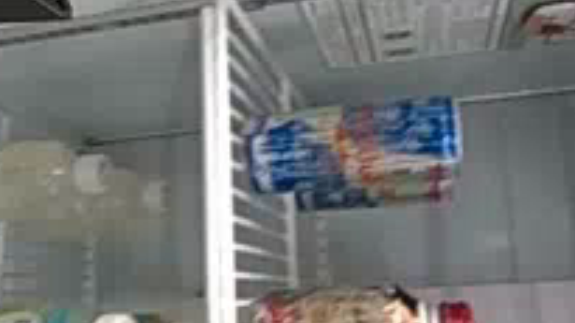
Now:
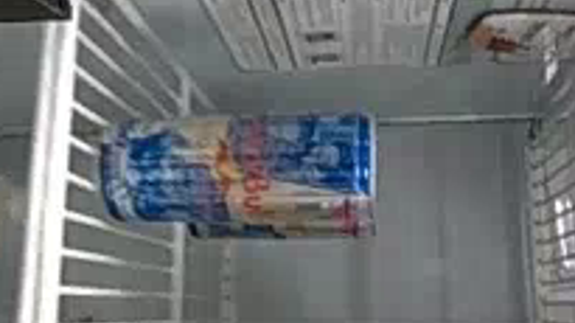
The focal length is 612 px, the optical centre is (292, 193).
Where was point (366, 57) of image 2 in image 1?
[436, 49]
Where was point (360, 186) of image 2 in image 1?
[450, 152]
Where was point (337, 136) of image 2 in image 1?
[430, 113]
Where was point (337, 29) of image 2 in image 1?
[413, 28]
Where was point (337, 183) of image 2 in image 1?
[432, 151]
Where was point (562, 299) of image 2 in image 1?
out of view
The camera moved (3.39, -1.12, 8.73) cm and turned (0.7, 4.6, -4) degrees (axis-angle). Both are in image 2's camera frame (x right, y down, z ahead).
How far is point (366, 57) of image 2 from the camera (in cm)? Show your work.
In image 1: (436, 49)
Lens distortion: small
Corrected for the turn = (436, 49) rotated by (-0.7, -4.6, 4) degrees = (394, 68)
Parallax in x = 394 − 366 = 28 px
Pixels from centre = 394 − 292 = 102 px
Depth = (focal length × move right − pixels from centre × move ahead) / parallax = (612 × 3.39 − 102 × 8.73) / 28 = (2074.68 − 890.46) / 28 = 1184.22 / 28 = 42.3 cm
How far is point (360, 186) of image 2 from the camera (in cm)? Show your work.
In image 1: (450, 152)
Lens distortion: small
Corrected for the turn = (450, 152) rotated by (-0.7, -4.6, 4) degrees = (401, 169)
Parallax in x = 401 − 360 = 41 px
Pixels from centre = 401 − 292 = 109 px
Depth = (focal length × move right − pixels from centre × move ahead) / parallax = (612 × 3.39 − 109 × 8.73) / 41 = (2074.68 − 951.57) / 41 = 1123.11 / 41 = 27.4 cm
